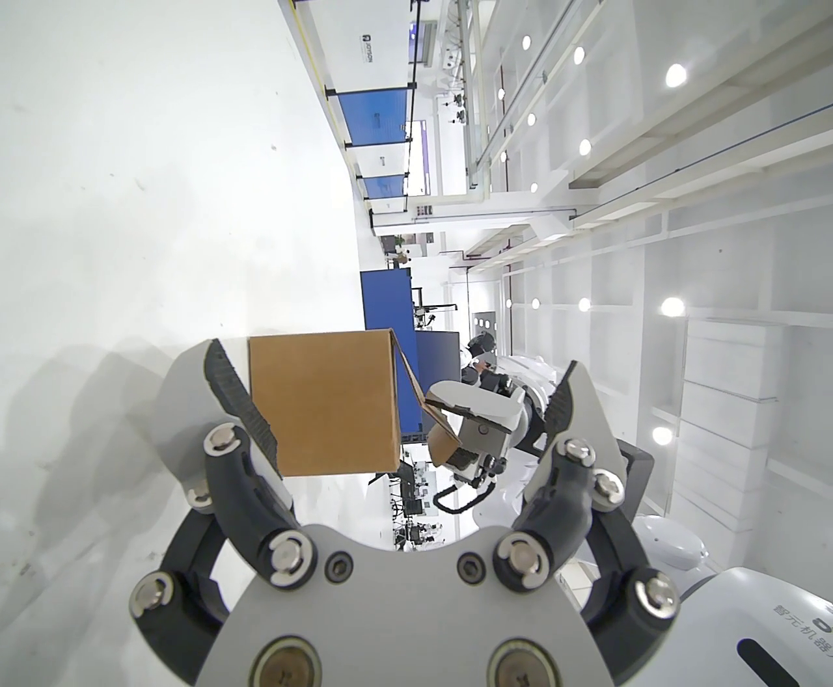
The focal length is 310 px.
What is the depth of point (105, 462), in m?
0.084
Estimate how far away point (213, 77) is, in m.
0.150
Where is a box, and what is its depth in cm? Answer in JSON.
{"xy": [325, 392], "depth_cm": 16.6}
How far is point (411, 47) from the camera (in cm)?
309.0
